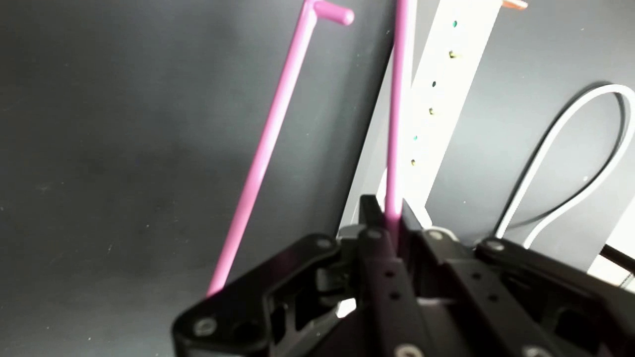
Question: distance from camera to the power strip at (449, 94)? Use a full sentence.
Answer: The photo places the power strip at (449, 94) at a depth of 272 mm.

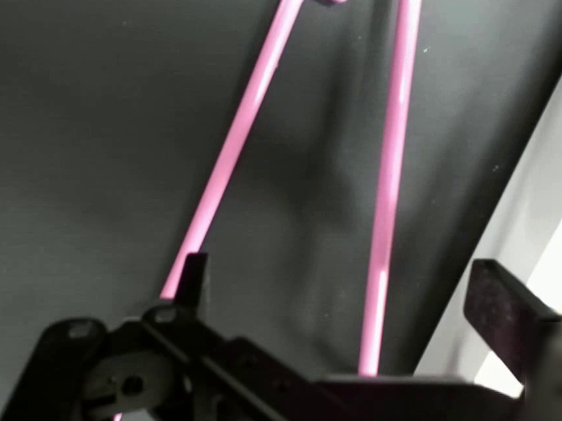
Question: distance from camera to the surface at (118, 23)? Use a full sentence.
Answer: The photo places the surface at (118, 23) at a depth of 173 mm.

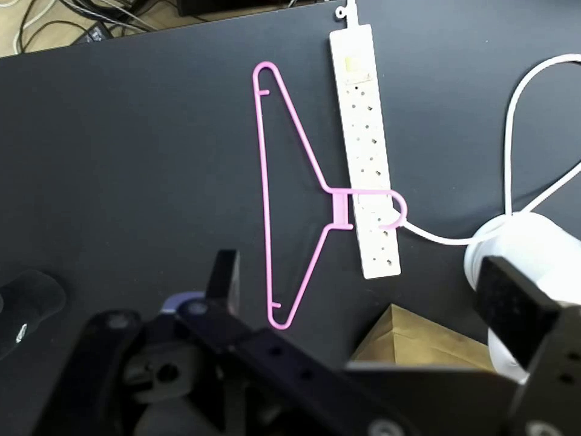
Question: distance from camera to the surface at (309, 138)? Use a full sentence.
Answer: The photo places the surface at (309, 138) at a depth of 611 mm.

